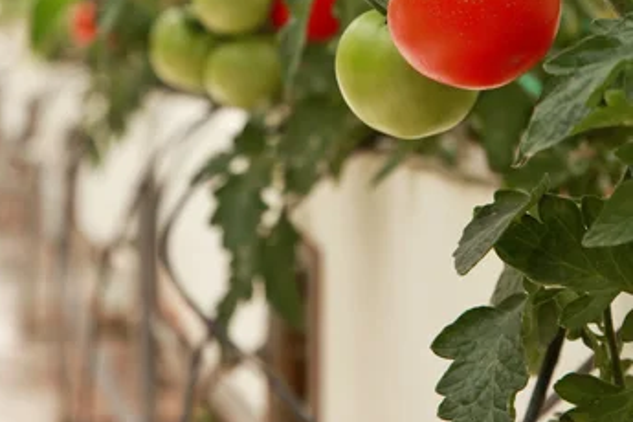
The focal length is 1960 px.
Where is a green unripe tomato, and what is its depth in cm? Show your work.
Pixel: (393, 85)
Edges: (340, 41), (450, 129)
Apparent span = √((450 - 340)² + (129 - 41)²) = 141 px
Real span ≈ 6.1 cm
Depth = focal length × real span / apparent span = 1960 × 6.1 / 141 = 84.8 cm
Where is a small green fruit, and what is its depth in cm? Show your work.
Pixel: (244, 74)
Edges: (208, 92), (277, 55)
Apparent span = √((277 - 208)² + (92 - 55)²) = 78 px
Real span ≈ 5.6 cm
Depth = focal length × real span / apparent span = 1960 × 5.6 / 78 = 140.7 cm
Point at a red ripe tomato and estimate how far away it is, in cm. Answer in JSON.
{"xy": [476, 6], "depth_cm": 78.7}
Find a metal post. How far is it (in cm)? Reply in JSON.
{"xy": [149, 342], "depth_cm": 195.9}
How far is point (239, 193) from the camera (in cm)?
133.8
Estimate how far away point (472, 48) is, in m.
0.79
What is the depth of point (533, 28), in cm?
79.5
